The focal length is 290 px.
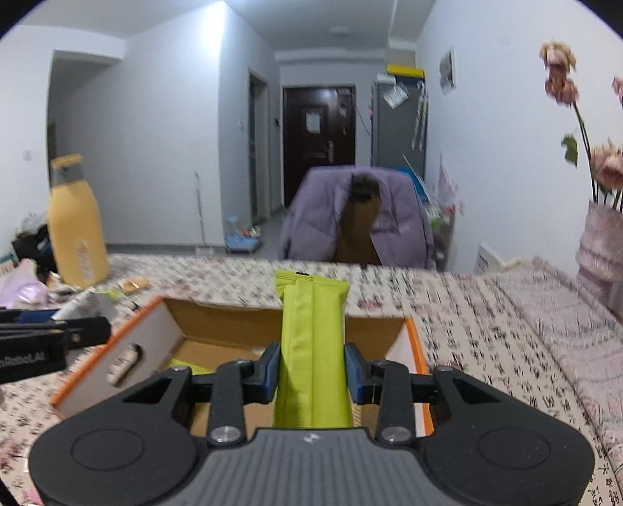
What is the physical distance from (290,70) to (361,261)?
4.163m

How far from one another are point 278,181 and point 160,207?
219.9 cm

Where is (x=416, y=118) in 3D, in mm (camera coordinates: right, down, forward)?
(1031, -1628, 2434)

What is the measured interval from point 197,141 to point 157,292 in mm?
2448

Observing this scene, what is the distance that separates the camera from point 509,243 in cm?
104.7

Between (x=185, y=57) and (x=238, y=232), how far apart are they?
2032 mm

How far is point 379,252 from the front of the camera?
1115 millimetres

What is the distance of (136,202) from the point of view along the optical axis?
107.10 inches

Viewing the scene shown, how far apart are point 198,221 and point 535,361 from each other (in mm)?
2922

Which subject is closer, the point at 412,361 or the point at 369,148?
the point at 412,361

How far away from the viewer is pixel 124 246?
294.8 cm

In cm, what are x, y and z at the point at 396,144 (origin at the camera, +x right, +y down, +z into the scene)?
(84.1, -137.3, 261.2)

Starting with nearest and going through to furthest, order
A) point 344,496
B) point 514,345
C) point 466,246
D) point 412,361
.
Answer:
point 344,496 → point 412,361 → point 514,345 → point 466,246

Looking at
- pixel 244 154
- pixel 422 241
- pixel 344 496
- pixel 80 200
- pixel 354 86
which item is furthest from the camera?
pixel 354 86

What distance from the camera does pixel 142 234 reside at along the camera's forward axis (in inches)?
112.86

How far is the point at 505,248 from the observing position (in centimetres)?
107.9

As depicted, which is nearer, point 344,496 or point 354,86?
point 344,496

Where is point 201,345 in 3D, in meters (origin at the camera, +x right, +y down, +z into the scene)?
(-0.154, 0.089, 0.376)

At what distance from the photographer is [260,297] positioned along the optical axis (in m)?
0.508

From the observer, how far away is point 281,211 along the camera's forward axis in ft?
14.795

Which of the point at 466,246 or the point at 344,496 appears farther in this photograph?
the point at 466,246

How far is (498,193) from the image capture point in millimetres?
1126

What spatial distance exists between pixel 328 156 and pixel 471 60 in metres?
3.294
